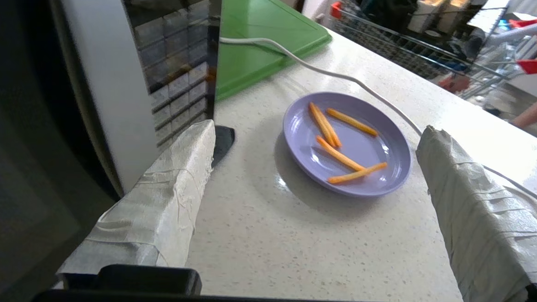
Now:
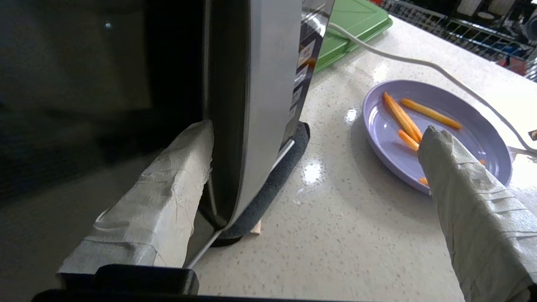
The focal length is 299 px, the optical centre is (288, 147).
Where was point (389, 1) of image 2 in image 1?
[348, 16]
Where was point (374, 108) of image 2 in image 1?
[299, 116]
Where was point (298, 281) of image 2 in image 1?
[204, 261]
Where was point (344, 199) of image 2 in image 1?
[258, 194]
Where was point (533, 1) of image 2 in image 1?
[468, 23]
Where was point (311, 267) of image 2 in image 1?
[219, 249]
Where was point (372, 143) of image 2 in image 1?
[288, 146]
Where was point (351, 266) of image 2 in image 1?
[255, 249]
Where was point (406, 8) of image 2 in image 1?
[363, 24]
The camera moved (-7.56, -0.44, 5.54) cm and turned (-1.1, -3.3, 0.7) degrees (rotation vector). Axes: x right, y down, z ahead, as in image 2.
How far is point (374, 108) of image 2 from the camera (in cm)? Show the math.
Match in image 1: (299, 116)
Lens distortion: small
Corrected for the turn = (299, 116) rotated by (1.1, 3.3, -0.7) degrees = (316, 110)
Disparity in x = 316 - 374 = -58 px
Pixels from centre = 316 - 288 = 28 px
Depth = (focal length * move right - pixels from centre * move ahead) / disparity = (299 * (-7.56) - 28 * 5.54) / (-58) = (-2260.44 - 155.12) / (-58) = -2415.56 / (-58) = 41.6 cm
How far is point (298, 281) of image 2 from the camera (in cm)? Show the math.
Match in image 1: (204, 261)
Lens distortion: small
Corrected for the turn = (204, 261) rotated by (1.1, 3.3, -0.7) degrees = (224, 254)
Disparity in x = 224 - 298 = -74 px
Pixels from centre = 224 - 288 = -64 px
Depth = (focal length * move right - pixels from centre * move ahead) / disparity = (299 * (-7.56) - (-64) * 5.54) / (-74) = (-2260.44 - (-354.56)) / (-74) = -1905.88 / (-74) = 25.8 cm
